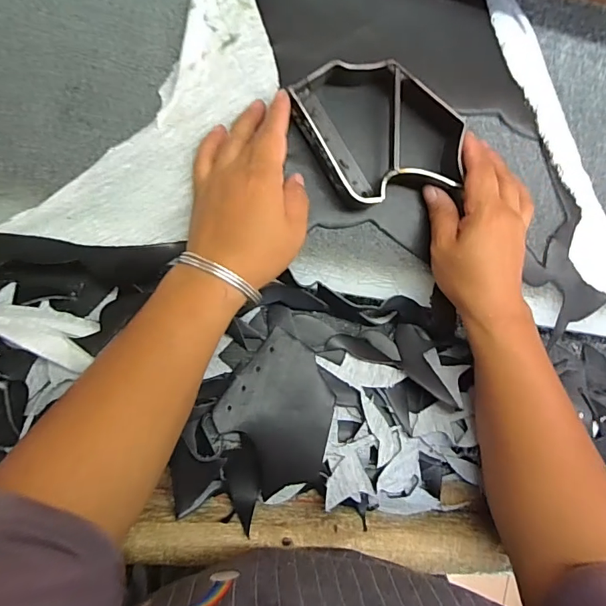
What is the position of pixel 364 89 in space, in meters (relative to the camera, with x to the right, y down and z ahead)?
(0.054, -0.185, 0.392)

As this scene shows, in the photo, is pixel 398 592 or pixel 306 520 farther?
pixel 306 520

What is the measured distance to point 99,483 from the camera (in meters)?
0.271

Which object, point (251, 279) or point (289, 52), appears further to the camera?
point (289, 52)

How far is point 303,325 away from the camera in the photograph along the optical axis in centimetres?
40.9

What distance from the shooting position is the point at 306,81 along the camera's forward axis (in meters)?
0.344

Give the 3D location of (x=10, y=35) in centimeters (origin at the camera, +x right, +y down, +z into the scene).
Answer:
(-21.8, -19.9, 34.8)

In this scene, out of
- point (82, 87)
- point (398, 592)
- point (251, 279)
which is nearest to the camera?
point (398, 592)

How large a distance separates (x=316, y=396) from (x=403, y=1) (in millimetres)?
348

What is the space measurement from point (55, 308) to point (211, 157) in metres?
0.180

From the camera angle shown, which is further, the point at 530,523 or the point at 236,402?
the point at 236,402

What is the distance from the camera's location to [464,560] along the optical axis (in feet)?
1.256

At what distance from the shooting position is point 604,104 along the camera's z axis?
407 millimetres

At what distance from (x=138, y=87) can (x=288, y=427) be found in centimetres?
30.1

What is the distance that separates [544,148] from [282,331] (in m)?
0.290

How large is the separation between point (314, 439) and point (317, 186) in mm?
217

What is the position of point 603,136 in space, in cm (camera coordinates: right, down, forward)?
(28.0, -15.5, 40.8)

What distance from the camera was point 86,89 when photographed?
35.7 centimetres

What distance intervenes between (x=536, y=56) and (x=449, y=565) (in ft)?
1.481

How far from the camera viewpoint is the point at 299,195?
345mm

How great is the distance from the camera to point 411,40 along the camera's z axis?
38.2 centimetres

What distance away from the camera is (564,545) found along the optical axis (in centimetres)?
30.5

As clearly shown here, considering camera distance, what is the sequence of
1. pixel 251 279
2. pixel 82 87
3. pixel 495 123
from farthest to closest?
pixel 495 123 > pixel 82 87 > pixel 251 279
